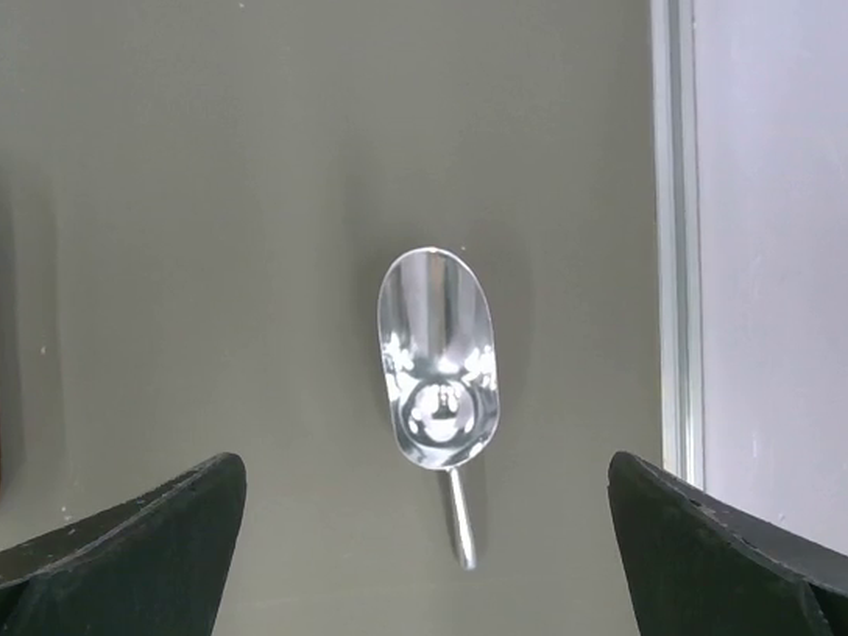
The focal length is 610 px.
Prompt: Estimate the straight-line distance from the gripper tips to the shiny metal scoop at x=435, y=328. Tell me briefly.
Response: From the end effector fingertips to the shiny metal scoop at x=435, y=328 it is 7.6 in.

